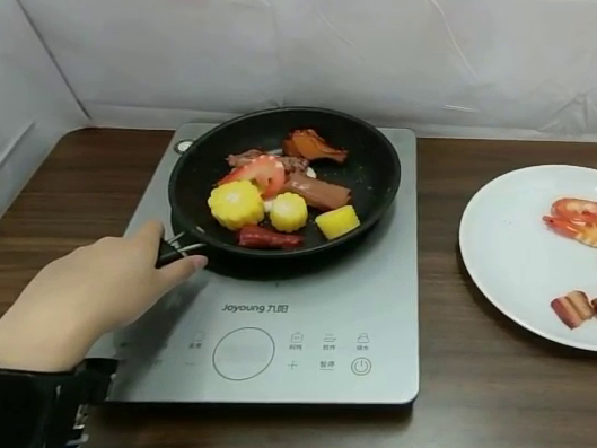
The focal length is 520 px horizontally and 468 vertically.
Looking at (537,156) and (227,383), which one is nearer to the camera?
(227,383)

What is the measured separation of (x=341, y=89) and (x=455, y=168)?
7.12 inches

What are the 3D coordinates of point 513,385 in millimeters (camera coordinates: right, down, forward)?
(181, 154, 434)

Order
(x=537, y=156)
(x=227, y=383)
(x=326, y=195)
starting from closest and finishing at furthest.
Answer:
(x=227, y=383) < (x=326, y=195) < (x=537, y=156)

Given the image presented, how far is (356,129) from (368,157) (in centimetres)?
3.5

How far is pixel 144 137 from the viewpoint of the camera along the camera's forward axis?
0.72m

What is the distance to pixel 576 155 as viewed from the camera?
0.63m

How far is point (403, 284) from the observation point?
45.8cm

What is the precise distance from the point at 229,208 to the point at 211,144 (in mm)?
90

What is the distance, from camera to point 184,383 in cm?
43.6

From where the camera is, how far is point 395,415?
0.44 meters

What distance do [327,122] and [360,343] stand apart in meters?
0.25

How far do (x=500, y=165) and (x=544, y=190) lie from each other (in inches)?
4.47

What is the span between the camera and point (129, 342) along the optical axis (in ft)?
1.51

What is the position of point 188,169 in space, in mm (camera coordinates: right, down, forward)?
(-101, -59, 525)

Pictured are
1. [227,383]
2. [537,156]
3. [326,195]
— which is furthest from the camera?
[537,156]

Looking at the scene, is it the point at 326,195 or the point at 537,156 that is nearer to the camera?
the point at 326,195

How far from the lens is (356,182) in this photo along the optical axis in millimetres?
537

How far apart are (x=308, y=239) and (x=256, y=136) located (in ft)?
0.49

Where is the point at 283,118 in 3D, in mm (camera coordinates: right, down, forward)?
(-16, -122, 556)

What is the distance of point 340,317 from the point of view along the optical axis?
0.45 m

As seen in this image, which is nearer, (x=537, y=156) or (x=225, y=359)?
(x=225, y=359)

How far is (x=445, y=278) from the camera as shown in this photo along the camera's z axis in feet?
1.70
